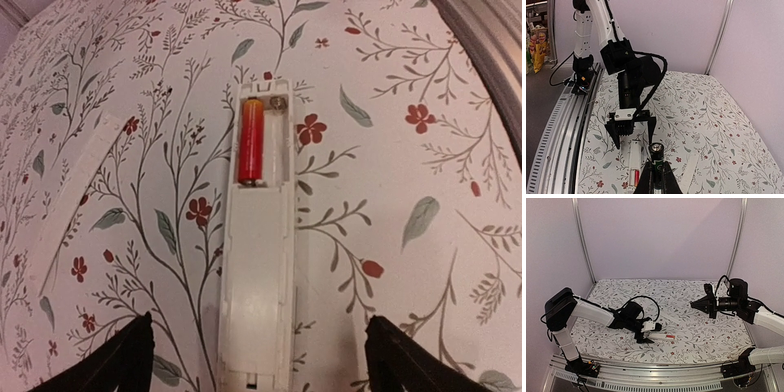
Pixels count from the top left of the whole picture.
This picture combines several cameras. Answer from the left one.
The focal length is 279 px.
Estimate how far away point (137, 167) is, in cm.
16.5
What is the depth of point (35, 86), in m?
0.256
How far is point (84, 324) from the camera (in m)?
0.140
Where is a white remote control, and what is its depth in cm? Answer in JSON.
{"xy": [254, 269], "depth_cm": 10.5}
